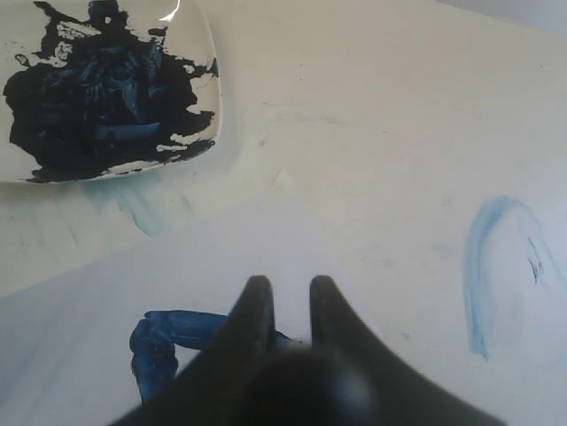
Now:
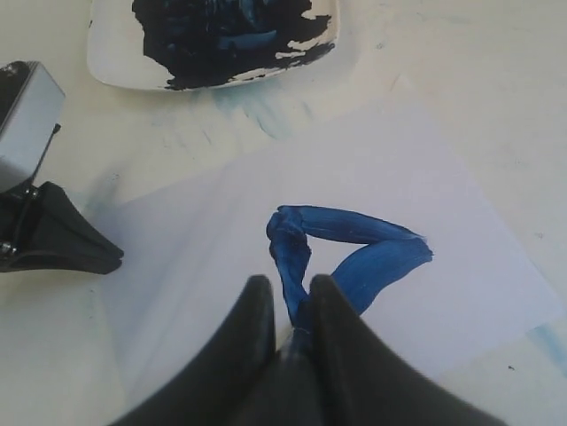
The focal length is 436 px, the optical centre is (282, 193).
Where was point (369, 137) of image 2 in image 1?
[248, 234]
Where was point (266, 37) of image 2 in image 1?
[147, 129]
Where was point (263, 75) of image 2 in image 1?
[139, 170]
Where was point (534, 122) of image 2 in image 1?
[400, 221]
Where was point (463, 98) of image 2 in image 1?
[338, 196]
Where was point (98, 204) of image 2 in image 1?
out of view
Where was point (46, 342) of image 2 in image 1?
out of view
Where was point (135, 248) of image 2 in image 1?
out of view
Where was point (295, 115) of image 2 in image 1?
[173, 210]
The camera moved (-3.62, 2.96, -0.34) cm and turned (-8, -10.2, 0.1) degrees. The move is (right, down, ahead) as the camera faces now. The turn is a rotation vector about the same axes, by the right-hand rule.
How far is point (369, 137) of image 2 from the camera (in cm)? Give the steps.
Same point in image 1: (248, 234)
Lens distortion: small
With the camera's turn undone = (248, 234) rotated by (8, 10.2, -0.1) degrees = (326, 173)
Disparity in x = 326 - 369 = -43 px
Pixels from centre = 326 - 282 = 44 px
Depth = (focal length * move right - pixels from centre * move ahead) / disparity = (436 * (-3.62) - 44 * (-0.34)) / (-43) = (-1578.32 - (-14.96)) / (-43) = -1563.36 / (-43) = 36.4 cm
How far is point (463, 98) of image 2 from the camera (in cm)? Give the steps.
Same point in image 1: (338, 196)
Lens distortion: small
With the camera's turn undone = (338, 196) rotated by (8, 10.2, -0.1) degrees = (421, 133)
Disparity in x = 421 - 463 = -42 px
Pixels from centre = 421 - 282 = 139 px
Depth = (focal length * move right - pixels from centre * move ahead) / disparity = (436 * (-3.62) - 139 * (-0.34)) / (-42) = (-1578.32 - (-47.26)) / (-42) = -1531.06 / (-42) = 36.5 cm
